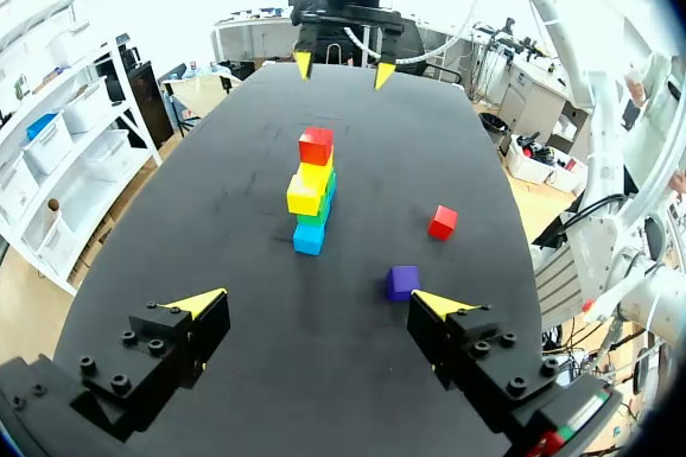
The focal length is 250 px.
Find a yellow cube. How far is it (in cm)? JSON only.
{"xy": [302, 196], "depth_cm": 24.9}
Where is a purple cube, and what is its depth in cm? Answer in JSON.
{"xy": [402, 277], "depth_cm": 25.0}
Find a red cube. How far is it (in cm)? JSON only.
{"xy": [442, 226], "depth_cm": 29.7}
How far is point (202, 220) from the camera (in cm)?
33.9
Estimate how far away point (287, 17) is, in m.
1.956
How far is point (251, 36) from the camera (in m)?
2.829
